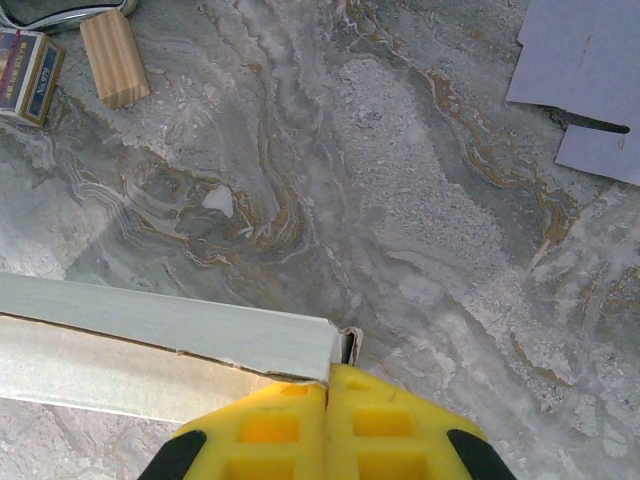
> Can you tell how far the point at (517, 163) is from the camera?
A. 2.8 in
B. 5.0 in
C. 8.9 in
C. 8.9 in
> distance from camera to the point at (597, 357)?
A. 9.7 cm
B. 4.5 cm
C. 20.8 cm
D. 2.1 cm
C. 20.8 cm
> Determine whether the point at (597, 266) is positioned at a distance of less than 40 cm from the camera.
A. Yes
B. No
A. Yes
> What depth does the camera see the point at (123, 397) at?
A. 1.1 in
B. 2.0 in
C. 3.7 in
C. 3.7 in
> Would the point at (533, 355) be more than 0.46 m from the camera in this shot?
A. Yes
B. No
B. No
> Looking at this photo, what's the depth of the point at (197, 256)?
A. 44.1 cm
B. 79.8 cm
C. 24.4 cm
C. 24.4 cm
